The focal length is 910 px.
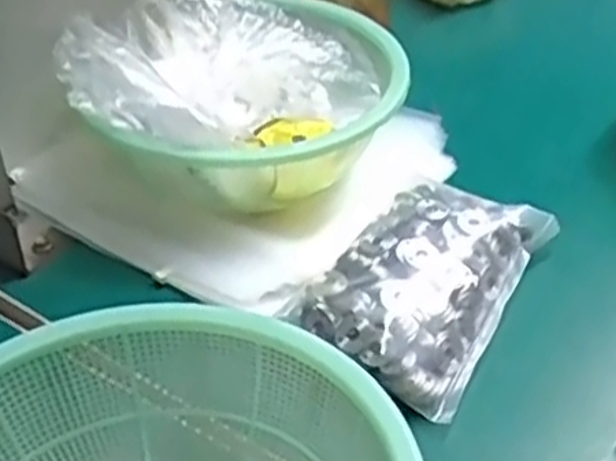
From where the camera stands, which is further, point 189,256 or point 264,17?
point 264,17

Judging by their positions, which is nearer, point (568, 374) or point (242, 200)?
point (568, 374)

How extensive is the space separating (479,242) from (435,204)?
32mm

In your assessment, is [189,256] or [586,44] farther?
[586,44]

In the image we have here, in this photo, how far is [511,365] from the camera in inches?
16.42

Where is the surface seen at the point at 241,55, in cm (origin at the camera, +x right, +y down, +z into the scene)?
(-4.0, -10.5, 55.8)

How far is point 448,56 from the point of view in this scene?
72.2 centimetres

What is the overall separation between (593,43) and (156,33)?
38.9 centimetres

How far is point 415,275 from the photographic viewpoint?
42.9 centimetres

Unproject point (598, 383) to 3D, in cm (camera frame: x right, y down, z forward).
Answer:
(13.5, 7.1, 41.4)

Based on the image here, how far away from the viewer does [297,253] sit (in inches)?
18.81

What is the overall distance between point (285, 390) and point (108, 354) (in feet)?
0.237

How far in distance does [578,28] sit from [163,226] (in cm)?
44.3

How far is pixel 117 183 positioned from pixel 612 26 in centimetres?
47.8

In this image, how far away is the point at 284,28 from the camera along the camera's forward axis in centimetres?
58.6

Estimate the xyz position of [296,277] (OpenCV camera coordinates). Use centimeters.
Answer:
(-0.6, 2.4, 46.4)

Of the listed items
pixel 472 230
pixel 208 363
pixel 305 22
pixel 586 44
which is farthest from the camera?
pixel 586 44

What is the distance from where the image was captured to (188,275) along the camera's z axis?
47.0 cm

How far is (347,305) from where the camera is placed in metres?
0.421

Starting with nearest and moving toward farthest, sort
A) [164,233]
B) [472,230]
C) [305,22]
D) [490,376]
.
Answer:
[490,376] → [472,230] → [164,233] → [305,22]

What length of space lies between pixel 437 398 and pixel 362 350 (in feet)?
0.131

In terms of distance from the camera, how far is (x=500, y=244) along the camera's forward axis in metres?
0.456

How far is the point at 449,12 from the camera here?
2.463ft
